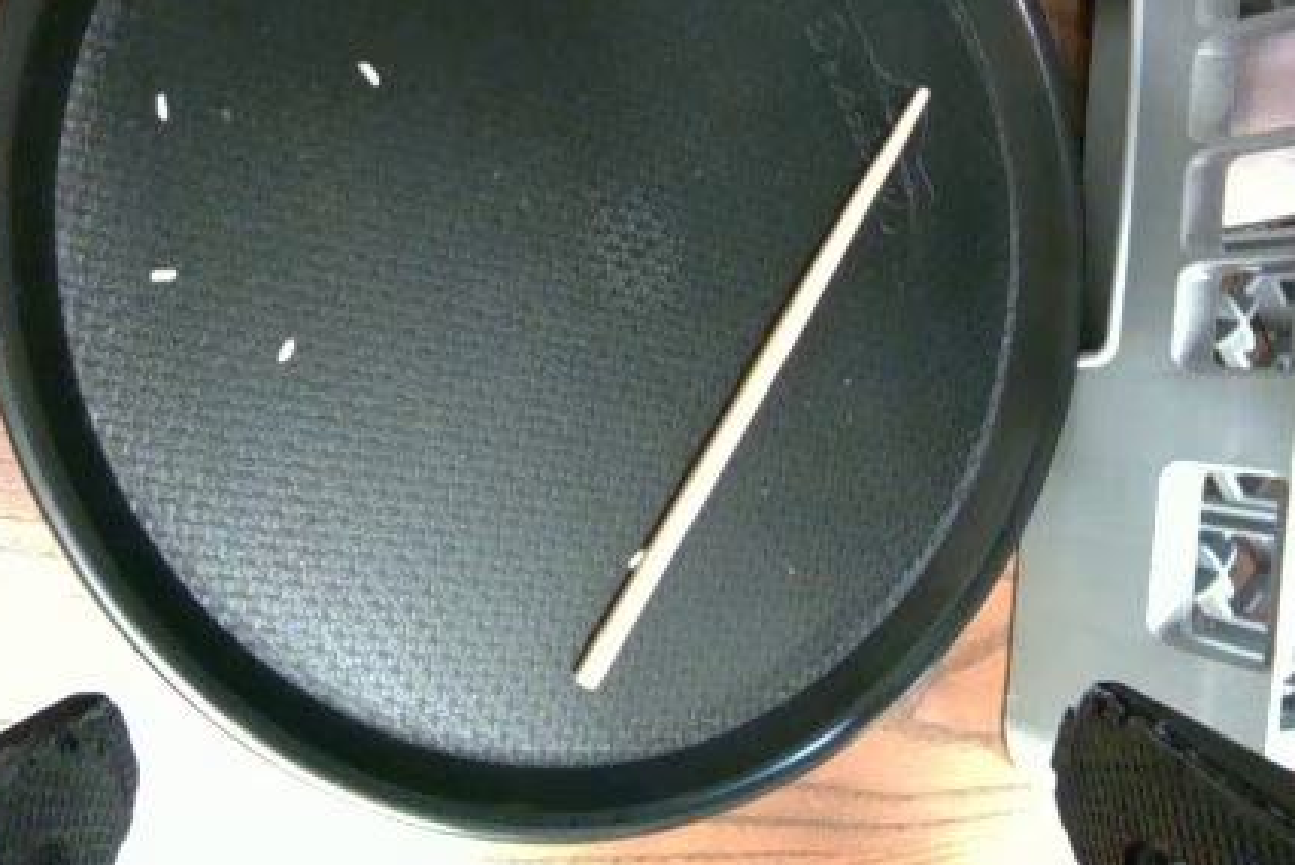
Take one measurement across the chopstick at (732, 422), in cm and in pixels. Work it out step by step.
Real size ≈ 24.2 cm
Edges: (583, 683), (925, 89)
Size in the image = √((925 − 583)² + (683 − 89)²) = 685 px
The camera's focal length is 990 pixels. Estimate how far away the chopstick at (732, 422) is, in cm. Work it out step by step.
Depth = focal length × real size ÷ size in the image = 990 × 24.2 ÷ 685 = 35.0 cm
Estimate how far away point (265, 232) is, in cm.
26.8
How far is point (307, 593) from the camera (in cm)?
27.7
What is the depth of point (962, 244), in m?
0.369
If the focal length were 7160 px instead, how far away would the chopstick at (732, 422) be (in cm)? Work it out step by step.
Depth = focal length × real size ÷ size in the image = 7160 × 24.2 ÷ 685 = 253.0 cm
